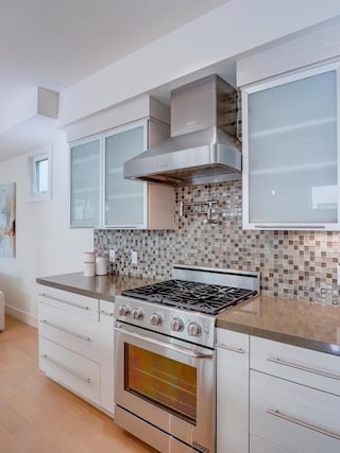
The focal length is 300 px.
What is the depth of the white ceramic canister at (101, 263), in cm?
285.2
